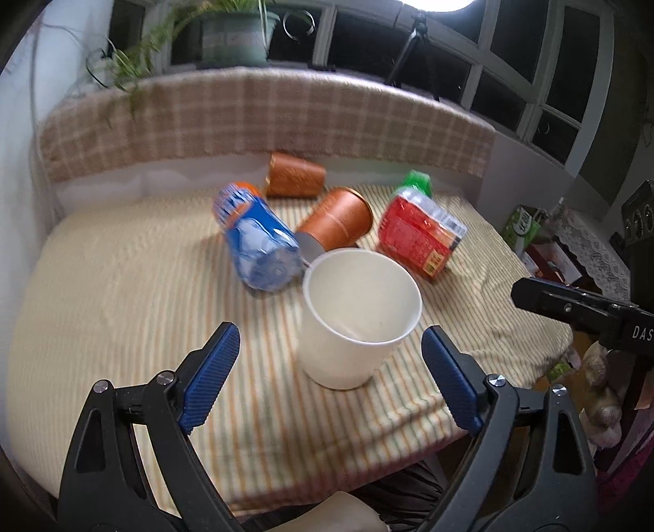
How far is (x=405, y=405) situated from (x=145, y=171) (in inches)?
18.97

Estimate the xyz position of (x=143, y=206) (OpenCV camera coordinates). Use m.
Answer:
(-0.300, -0.085, 0.322)

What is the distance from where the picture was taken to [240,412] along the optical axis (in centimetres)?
16.3

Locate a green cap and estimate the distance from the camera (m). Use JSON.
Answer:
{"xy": [418, 181], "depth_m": 0.397}

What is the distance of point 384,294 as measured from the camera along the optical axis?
7.18 inches

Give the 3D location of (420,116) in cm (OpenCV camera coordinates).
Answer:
(17.0, -26.2, 38.7)

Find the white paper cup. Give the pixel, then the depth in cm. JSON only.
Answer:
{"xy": [360, 319], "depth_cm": 20.2}

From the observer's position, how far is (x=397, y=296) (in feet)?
0.573

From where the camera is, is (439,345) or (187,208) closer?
(439,345)

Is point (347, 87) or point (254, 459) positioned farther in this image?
point (347, 87)

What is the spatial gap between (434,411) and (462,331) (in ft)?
0.358

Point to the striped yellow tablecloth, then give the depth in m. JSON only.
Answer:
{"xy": [122, 287], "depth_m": 0.215}

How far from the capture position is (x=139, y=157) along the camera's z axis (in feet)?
0.972

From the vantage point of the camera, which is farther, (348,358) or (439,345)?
(348,358)

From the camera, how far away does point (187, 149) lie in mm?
321

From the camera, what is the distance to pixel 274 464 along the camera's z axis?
0.137 meters

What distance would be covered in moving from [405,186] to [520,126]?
1816 millimetres

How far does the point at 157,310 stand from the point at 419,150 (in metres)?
0.497

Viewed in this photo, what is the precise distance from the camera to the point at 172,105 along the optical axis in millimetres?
263

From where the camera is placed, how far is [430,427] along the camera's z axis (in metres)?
0.170

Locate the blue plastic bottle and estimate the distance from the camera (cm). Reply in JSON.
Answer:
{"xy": [255, 240], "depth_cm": 21.6}
